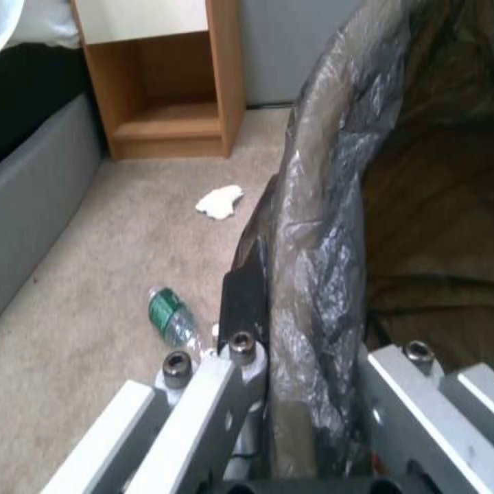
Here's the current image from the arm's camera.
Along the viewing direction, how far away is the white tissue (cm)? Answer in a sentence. Its depth is about 86.7 centimetres.
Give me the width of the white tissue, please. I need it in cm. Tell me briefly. roughly 11.4 centimetres
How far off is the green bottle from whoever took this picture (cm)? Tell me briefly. 57.0 centimetres, roughly.
